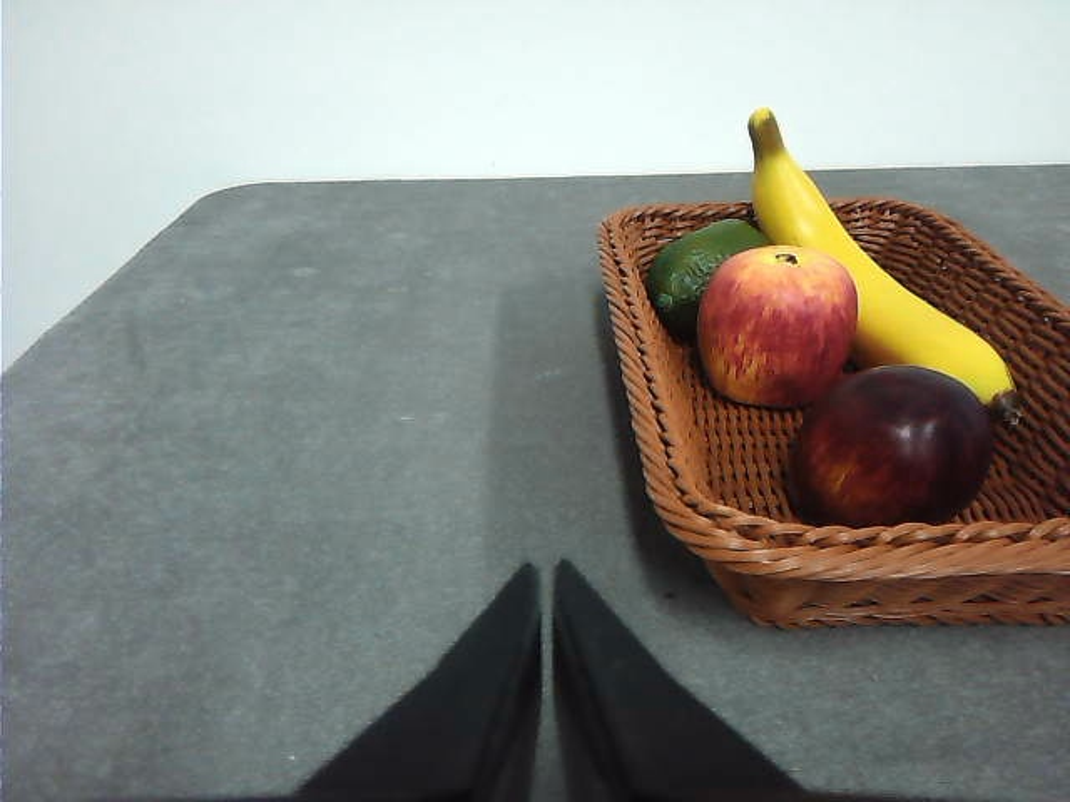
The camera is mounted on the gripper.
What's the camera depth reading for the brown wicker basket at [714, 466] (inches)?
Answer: 12.5
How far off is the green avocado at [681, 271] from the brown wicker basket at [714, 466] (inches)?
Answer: 4.5
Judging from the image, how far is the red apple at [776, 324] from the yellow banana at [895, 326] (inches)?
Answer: 2.6
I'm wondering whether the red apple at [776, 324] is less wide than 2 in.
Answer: no
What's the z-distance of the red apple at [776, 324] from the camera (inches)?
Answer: 12.6
